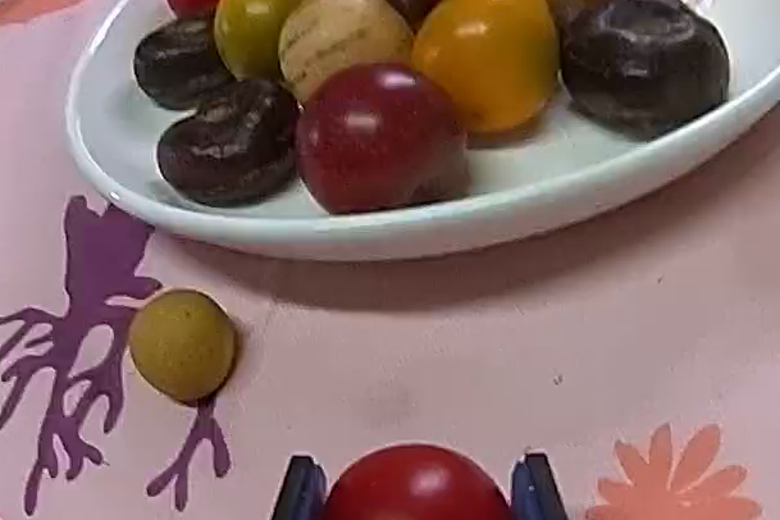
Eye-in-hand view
(1) Reading across the image the way English is read, which one comes later, the yellow fruit at x=186, y=342 or the dark round fruit at x=641, y=65?
Solution: the dark round fruit
(2) Turn the image a quarter turn anticlockwise: which of the dark round fruit at x=641, y=65 or the yellow fruit at x=186, y=342 is then nearer the right-hand edge?
Solution: the yellow fruit
(3) Counting items across the picture from one side, which side, right or left, should you count from for the dark round fruit at x=641, y=65 to be counted before the yellow fruit at x=186, y=342?
Solution: right
(4) If the picture were flipped upside down, would the yellow fruit at x=186, y=342 be below the dark round fruit at x=641, y=65?
Solution: no
